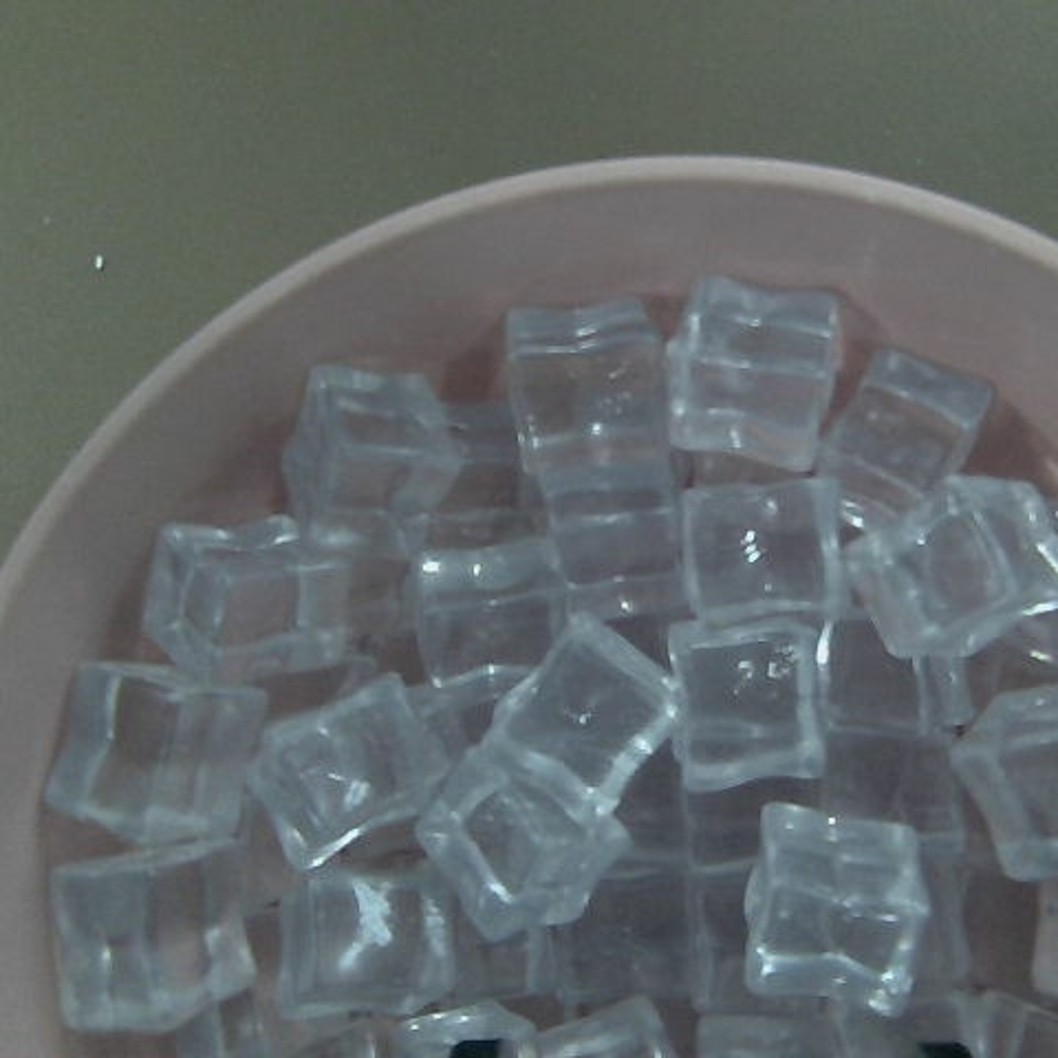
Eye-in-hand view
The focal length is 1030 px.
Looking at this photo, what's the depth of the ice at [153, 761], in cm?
15.3 cm
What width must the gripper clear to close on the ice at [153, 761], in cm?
2.6 cm
